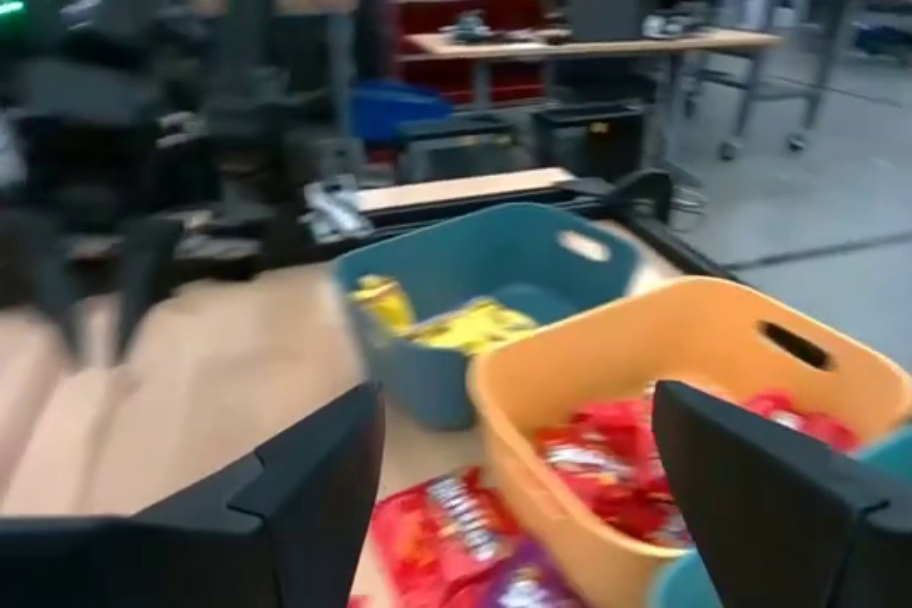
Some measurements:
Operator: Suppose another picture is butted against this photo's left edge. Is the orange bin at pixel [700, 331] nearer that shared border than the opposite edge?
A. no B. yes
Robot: A
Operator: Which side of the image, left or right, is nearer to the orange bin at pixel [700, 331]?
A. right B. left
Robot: A
